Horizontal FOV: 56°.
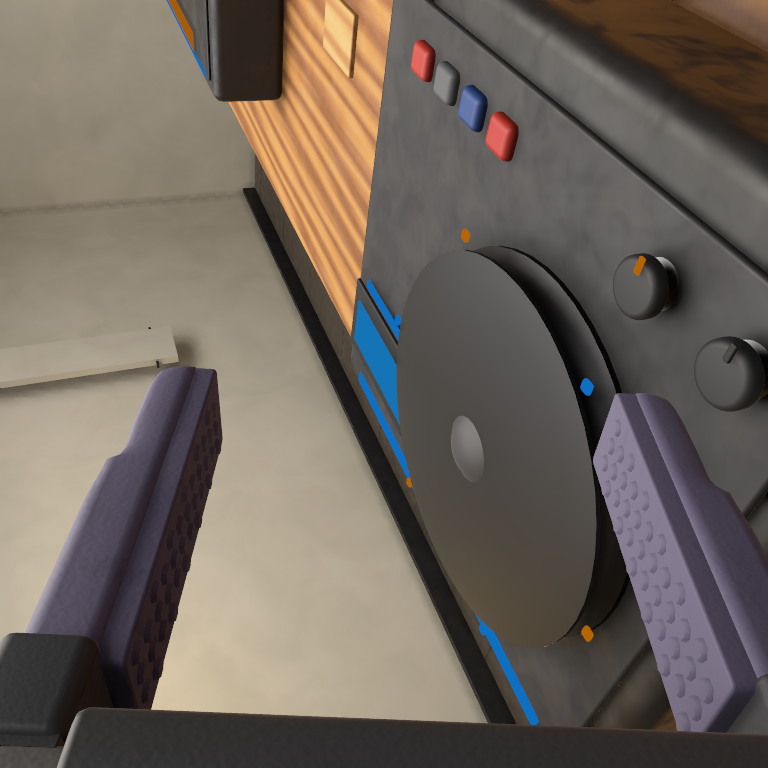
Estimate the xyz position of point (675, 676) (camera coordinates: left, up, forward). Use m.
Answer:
(-0.039, -0.039, 0.096)

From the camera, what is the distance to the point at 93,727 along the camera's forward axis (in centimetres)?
6.4

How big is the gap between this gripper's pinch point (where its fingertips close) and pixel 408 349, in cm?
49.4

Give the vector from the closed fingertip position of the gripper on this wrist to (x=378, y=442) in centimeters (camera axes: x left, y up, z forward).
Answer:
(3.3, -28.7, 349.1)

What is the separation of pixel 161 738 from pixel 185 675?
2945 mm

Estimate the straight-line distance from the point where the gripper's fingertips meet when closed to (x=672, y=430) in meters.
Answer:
0.043

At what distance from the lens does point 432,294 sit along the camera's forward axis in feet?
1.834

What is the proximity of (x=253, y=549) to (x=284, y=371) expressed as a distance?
115.5cm

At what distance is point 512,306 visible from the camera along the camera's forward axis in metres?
0.454

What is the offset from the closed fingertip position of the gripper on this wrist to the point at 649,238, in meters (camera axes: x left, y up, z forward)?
(-0.133, 0.082, 0.248)

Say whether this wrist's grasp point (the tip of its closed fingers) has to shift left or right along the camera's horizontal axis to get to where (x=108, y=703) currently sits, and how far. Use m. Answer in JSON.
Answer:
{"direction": "left", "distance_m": 0.037}

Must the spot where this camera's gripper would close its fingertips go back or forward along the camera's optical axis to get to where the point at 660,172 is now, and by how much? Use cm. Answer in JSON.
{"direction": "forward", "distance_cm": 24.1}

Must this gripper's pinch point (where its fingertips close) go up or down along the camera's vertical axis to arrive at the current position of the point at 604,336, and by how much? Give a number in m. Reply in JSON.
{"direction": "up", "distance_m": 0.034}

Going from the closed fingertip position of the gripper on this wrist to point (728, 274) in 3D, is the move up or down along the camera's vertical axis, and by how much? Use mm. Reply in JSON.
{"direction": "up", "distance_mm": 56}

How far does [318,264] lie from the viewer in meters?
1.439

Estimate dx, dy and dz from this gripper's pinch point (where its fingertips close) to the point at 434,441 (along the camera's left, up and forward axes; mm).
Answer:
(-37, -42, 470)

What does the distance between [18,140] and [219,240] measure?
1.344 m

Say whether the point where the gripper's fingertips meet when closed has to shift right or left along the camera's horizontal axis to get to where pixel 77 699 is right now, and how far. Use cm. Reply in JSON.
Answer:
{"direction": "left", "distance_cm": 3.7}

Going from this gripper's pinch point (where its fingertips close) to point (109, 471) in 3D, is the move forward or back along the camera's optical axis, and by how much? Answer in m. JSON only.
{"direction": "back", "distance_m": 0.028}

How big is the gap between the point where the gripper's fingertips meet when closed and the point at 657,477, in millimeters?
42
